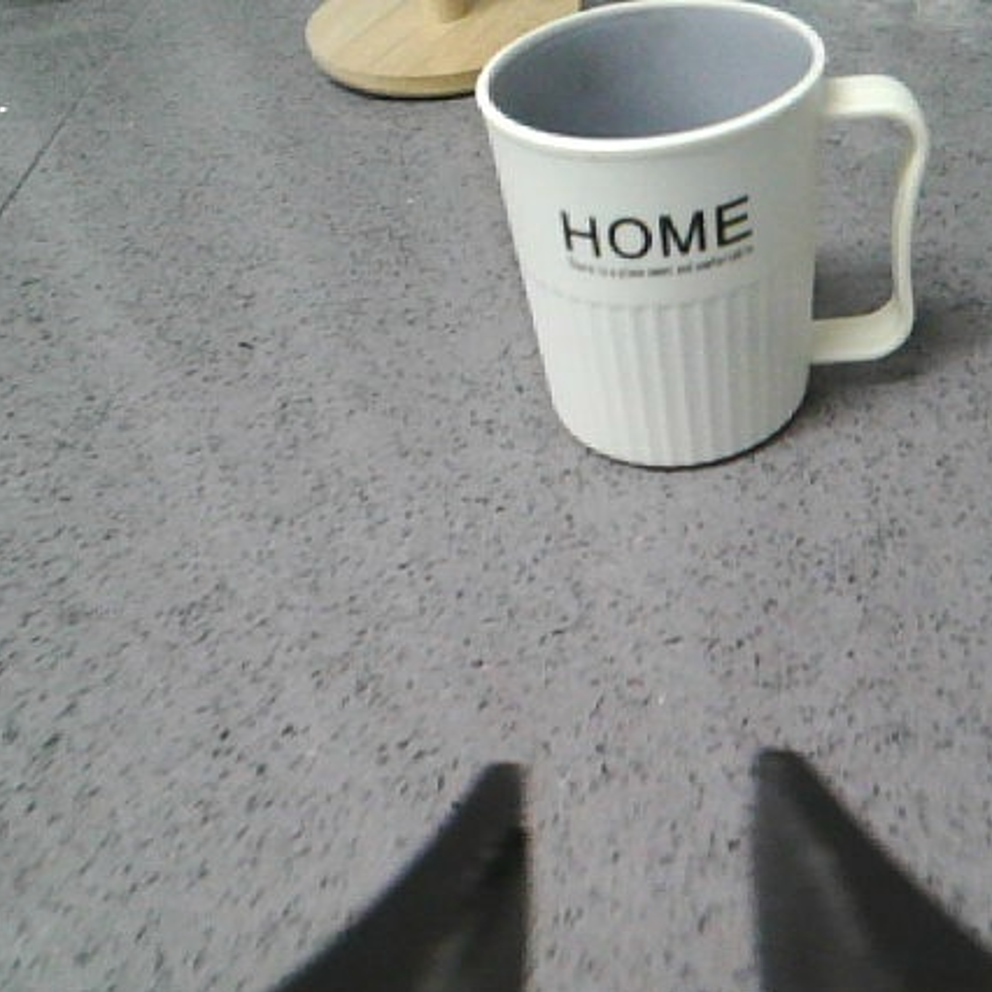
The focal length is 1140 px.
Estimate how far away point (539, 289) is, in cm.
27.8
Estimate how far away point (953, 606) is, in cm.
25.7
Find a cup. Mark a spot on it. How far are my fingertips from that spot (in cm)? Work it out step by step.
Where the fingertips would meet: pixel (663, 844), depth ≈ 11.7 cm
Cup: pixel (639, 280), depth ≈ 25.5 cm
Ahead = object depth - fingertip depth = 25.5 - 11.7 = 13.8 cm
Right of the fingertips ≈ -0.5 cm
Down from the fingertips ≈ -8.9 cm
Distance = sqrt(ahead^2 + right^2 + down^2) = sqrt(13.8^2 + (-0.5)^2 + (-8.9)^2) = 16.4 cm
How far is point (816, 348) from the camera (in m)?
0.31
